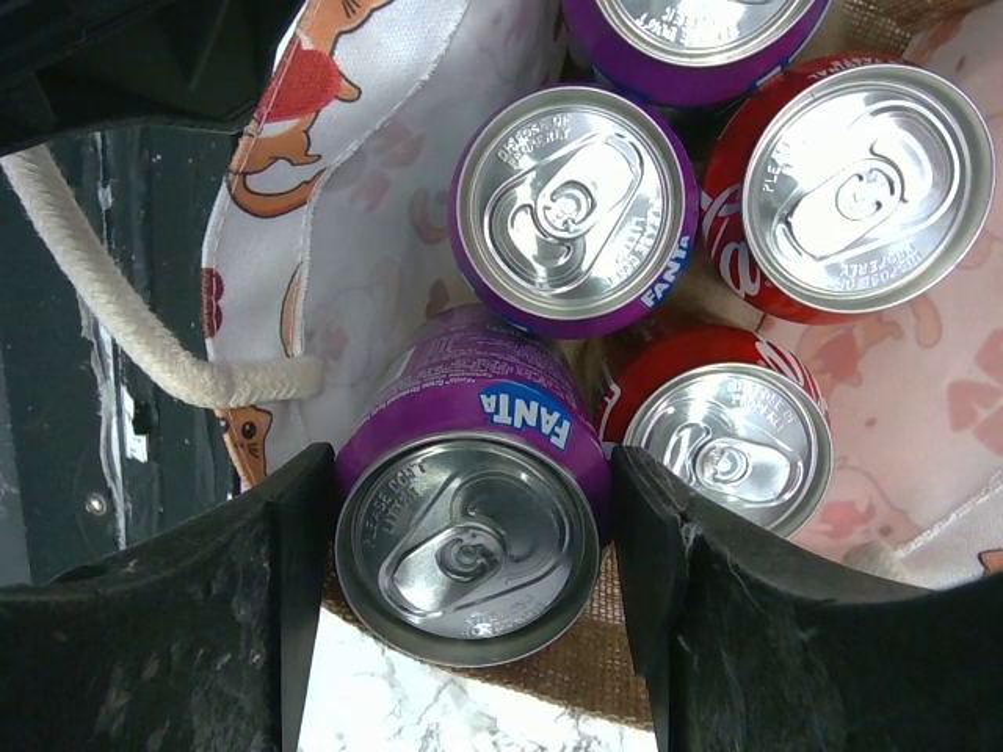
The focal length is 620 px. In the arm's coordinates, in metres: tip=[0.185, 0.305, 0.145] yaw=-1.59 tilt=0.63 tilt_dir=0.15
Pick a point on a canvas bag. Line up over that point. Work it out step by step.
Canvas bag: pixel (329, 259)
Where the gripper would land: (476, 454)
Gap right in the picture ≈ -0.040 m
Gap up in the picture ≈ 0.045 m
Picture right, in the arm's axes = (cos(yaw), sin(yaw)) = (cos(-1.59), sin(-1.59)) = (-0.019, -1.000)
Picture up, in the arm's axes = (-sin(yaw), cos(yaw)) = (1.000, -0.019)
Move = gap right * picture right + gap up * picture up = -0.040 * (-0.019, -1.000) + 0.045 * (1.000, -0.019) = (0.046, 0.039) m
Target = tip + move = (0.185, 0.305) + (0.046, 0.039) = (0.231, 0.344) m
Length of the move = sqrt(0.046^2 + 0.039^2) = 0.060 m
Lined up already (within 0.02 m)? 0.060 >= 0.02, so no
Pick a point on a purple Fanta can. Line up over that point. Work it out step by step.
Purple Fanta can: pixel (475, 470)
Where the gripper would land: (476, 454)
Gap right in the picture ≈ 0.004 m
Gap up in the picture ≈ 0.010 m (measured parallel to the ground, though from here the point appears below the landing spot)
Picture right, in the arm's axes = (cos(yaw), sin(yaw)) = (cos(-1.59), sin(-1.59)) = (-0.019, -1.000)
Picture up, in the arm's axes = (-sin(yaw), cos(yaw)) = (1.000, -0.019)
Move = gap right * picture right + gap up * picture up = 0.004 * (-0.019, -1.000) + 0.010 * (1.000, -0.019) = (0.010, -0.004) m
Target = tip + move = (0.185, 0.305) + (0.010, -0.004) = (0.195, 0.301) m
Length of the move = sqrt(0.010^2 + (-0.004)^2) = 0.011 m
Lined up already (within 0.02 m)? 0.011 < 0.02, so yes
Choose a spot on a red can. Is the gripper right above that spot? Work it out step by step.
Red can: pixel (848, 180)
Where the gripper would land: (476, 454)
Gap right in the picture ≈ 0.082 m
Gap up in the picture ≈ 0.065 m
Picture right, in the arm's axes = (cos(yaw), sin(yaw)) = (cos(-1.59), sin(-1.59)) = (-0.019, -1.000)
Picture up, in the arm's axes = (-sin(yaw), cos(yaw)) = (1.000, -0.019)
Move = gap right * picture right + gap up * picture up = 0.082 * (-0.019, -1.000) + 0.065 * (1.000, -0.019) = (0.063, -0.083) m
Target = tip + move = (0.185, 0.305) + (0.063, -0.083) = (0.248, 0.222) m
Length of the move = sqrt(0.063^2 + (-0.083)^2) = 0.104 m
Lined up (within 0.02 m)? 0.104 >= 0.02, so no
